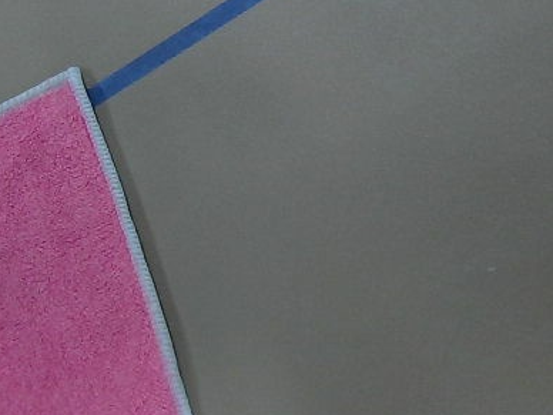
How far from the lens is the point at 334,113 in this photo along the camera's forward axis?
0.30 meters

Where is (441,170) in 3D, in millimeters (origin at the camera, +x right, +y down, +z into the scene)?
(72, -16, 287)

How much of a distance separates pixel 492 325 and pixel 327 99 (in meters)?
0.12

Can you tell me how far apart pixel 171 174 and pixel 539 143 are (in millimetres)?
169

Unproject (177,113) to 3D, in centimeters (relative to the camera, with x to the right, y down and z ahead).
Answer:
(-4.8, -4.6, 32.1)

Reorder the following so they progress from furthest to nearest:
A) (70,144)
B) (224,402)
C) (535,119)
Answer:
(70,144) → (224,402) → (535,119)

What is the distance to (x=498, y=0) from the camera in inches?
11.13

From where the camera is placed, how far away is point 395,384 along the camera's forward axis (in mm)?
288

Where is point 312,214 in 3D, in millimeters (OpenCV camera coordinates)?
(17, 3, 301)

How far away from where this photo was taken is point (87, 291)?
1.066ft

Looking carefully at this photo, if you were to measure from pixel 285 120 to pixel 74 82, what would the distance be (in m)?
0.11

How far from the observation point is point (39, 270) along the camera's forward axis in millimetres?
333

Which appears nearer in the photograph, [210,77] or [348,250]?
[348,250]

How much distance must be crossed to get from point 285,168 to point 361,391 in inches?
4.11

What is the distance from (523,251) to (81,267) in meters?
0.21

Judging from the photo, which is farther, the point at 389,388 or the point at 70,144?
the point at 70,144

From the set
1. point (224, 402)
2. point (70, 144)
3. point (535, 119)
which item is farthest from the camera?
point (70, 144)

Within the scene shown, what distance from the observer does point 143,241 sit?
12.70 inches

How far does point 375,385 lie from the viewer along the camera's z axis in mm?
291

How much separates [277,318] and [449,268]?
0.08m

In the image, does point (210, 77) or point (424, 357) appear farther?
point (210, 77)

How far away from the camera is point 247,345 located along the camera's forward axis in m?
0.31

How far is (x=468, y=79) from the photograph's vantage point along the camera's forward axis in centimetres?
28.5
